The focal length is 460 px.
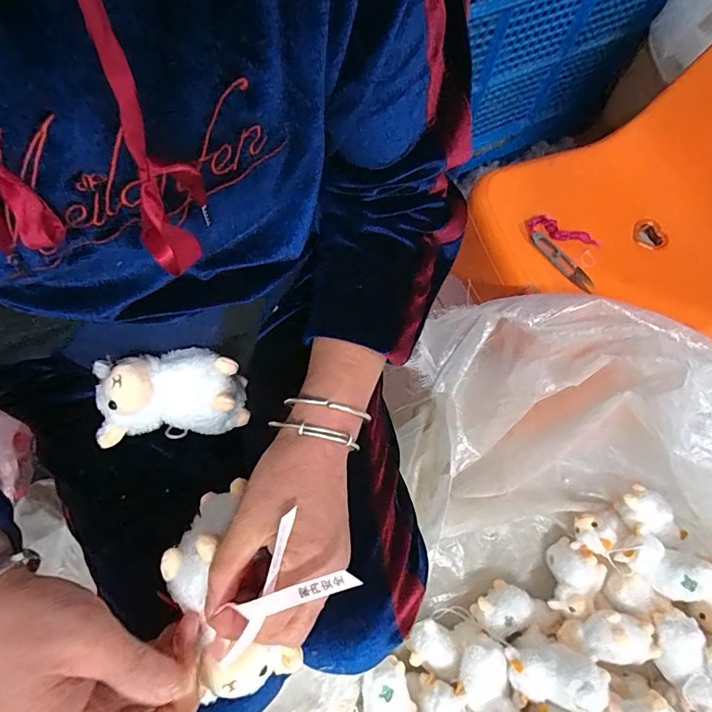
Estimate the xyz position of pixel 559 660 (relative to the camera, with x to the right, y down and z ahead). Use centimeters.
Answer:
(27.3, 40.9, 61.1)

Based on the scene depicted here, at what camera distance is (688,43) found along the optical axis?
0.68 metres

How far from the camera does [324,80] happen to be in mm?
240

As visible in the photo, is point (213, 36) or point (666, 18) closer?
point (213, 36)

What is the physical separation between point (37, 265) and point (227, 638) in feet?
0.80

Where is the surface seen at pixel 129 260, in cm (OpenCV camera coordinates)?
(-14.4, -6.1, 29.0)

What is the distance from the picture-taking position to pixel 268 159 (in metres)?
0.27

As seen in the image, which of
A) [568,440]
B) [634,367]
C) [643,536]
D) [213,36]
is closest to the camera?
[213,36]

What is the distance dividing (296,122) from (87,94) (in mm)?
102

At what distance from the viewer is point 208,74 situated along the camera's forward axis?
0.21 metres

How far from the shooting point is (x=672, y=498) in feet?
2.29

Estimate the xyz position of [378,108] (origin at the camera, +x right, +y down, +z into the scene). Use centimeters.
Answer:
(1.4, -15.3, 28.1)

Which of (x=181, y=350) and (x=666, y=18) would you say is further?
(x=666, y=18)

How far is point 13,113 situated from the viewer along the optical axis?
0.20 meters

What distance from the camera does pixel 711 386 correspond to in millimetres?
458

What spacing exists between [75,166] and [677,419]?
0.52 m

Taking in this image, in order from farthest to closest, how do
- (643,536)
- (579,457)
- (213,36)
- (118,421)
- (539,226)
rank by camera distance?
(579,457)
(643,536)
(539,226)
(118,421)
(213,36)

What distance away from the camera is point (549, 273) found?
571 millimetres

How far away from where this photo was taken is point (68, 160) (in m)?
0.22

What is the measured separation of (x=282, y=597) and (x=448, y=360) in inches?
16.15

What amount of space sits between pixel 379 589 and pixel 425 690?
1.395ft

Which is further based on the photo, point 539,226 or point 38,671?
point 539,226

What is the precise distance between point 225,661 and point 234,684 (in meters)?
0.02
